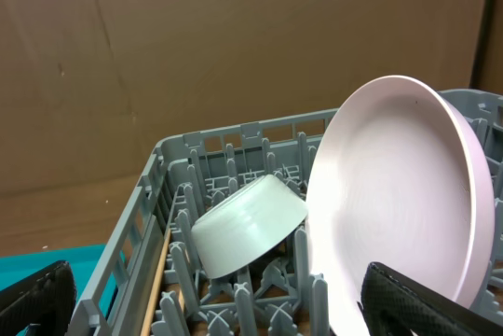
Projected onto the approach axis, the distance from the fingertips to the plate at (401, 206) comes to 108 mm.
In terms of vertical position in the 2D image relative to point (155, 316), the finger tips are further up.
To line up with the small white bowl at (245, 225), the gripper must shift right.
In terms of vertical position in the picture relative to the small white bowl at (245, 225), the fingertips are further down.
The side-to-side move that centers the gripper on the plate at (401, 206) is 128 mm right.
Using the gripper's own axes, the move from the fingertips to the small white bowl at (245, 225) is 21 mm right, 70 mm down and 126 mm forward.
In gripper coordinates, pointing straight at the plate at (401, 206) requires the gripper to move down.
